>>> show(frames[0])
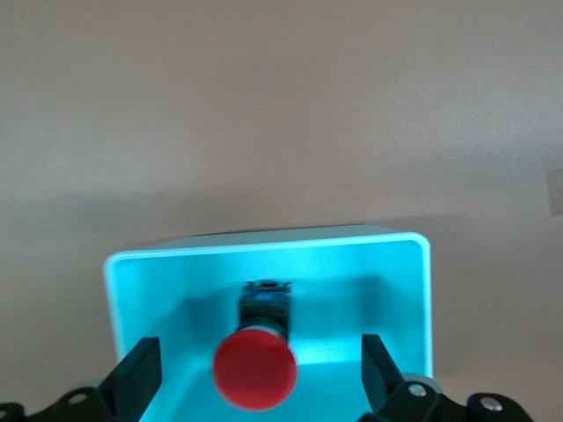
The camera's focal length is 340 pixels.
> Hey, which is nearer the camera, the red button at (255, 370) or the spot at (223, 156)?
the red button at (255, 370)
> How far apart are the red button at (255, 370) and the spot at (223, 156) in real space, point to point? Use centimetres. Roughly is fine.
approximately 13 centimetres
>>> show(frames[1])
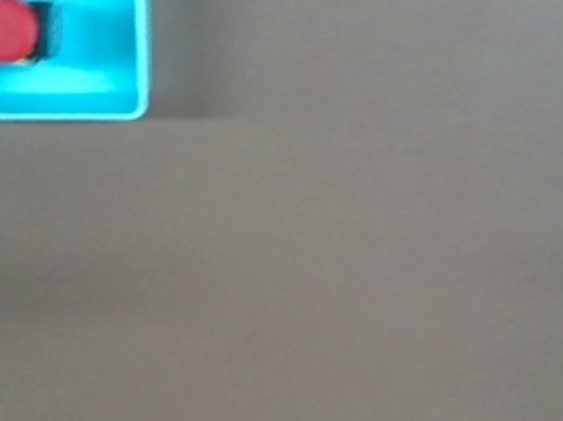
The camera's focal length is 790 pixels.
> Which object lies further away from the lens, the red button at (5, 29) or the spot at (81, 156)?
the spot at (81, 156)
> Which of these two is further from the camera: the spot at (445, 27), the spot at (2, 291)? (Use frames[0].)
the spot at (2, 291)
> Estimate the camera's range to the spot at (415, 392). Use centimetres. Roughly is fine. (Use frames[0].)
approximately 10 centimetres
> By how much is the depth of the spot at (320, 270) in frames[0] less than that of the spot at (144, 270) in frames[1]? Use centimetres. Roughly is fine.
33 centimetres
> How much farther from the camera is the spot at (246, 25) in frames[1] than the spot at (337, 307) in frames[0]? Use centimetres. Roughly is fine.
29 centimetres
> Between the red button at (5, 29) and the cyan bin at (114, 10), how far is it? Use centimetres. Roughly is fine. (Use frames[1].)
approximately 9 centimetres
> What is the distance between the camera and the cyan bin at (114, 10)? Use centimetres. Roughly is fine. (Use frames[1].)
approximately 51 centimetres
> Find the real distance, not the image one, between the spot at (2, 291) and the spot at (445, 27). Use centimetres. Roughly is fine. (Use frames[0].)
approximately 33 centimetres
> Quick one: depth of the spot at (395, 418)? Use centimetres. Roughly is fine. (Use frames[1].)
approximately 58 centimetres
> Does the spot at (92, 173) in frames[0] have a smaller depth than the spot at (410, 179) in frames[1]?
yes
